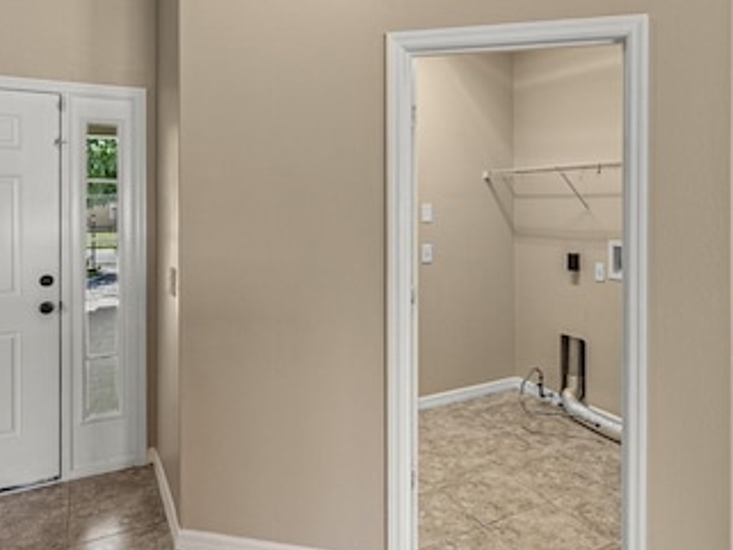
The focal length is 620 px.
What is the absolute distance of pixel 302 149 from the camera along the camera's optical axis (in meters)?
2.39

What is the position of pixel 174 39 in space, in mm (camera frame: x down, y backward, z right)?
(-1042, -2742, -824)

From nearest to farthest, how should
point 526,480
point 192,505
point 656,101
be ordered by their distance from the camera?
point 656,101
point 192,505
point 526,480

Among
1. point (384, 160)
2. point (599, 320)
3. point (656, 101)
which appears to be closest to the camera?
point (656, 101)

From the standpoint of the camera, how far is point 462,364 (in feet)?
14.8

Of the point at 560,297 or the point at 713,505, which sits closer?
the point at 713,505

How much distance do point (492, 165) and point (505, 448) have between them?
1989 millimetres

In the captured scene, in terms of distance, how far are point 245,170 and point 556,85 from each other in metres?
2.59

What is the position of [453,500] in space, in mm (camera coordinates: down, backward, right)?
(1075, -3056, 438)

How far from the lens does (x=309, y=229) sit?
2413 mm

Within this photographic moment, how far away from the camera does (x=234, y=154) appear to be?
2.49 metres

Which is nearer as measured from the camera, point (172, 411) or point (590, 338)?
point (172, 411)

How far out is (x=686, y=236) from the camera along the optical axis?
193cm

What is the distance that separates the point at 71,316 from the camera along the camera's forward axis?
3.40 meters

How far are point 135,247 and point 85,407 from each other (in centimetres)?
87

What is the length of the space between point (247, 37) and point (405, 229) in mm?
986

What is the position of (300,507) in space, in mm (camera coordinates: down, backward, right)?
(896, -2541, -239)

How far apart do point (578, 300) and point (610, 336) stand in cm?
35

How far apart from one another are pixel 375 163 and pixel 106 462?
7.68 ft

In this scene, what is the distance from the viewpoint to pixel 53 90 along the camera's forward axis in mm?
3237

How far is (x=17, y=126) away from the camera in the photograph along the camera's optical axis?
3201mm

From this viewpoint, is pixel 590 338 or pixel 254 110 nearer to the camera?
pixel 254 110

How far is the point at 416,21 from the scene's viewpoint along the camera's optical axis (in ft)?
7.20
